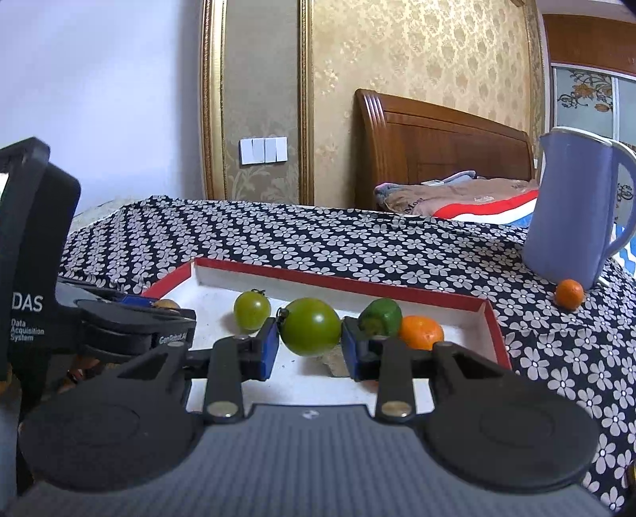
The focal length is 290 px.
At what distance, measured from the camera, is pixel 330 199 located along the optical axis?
1.250m

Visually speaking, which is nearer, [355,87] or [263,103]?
[263,103]

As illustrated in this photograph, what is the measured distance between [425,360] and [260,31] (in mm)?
1135

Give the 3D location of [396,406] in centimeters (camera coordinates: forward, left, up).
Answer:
(5.8, -2.0, -3.5)

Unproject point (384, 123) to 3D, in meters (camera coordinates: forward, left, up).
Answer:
(1.147, -0.322, 0.545)

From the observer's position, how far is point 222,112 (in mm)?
899

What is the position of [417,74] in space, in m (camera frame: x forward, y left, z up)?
(1.241, -0.554, 0.898)

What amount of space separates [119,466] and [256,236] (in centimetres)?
46.0

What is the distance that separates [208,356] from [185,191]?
1.053 meters

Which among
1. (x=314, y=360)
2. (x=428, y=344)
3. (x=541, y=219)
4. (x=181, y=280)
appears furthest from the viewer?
(x=541, y=219)

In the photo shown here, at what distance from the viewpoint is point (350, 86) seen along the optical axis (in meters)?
1.114

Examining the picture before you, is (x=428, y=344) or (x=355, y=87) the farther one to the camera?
(x=355, y=87)

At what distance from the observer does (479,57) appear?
1.392 metres

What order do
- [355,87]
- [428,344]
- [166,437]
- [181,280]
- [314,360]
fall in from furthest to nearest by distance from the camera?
[355,87] → [181,280] → [314,360] → [428,344] → [166,437]

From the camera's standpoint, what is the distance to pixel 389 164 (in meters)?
1.178

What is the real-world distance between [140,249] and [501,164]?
2055 millimetres

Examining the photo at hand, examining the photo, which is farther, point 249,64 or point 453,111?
point 453,111

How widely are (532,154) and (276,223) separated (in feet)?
8.139

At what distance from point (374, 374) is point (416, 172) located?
1329 mm

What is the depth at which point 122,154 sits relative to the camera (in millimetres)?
844

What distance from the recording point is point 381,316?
7.93 inches

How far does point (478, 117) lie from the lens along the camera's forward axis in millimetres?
1487

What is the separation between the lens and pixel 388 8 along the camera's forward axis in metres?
1.035
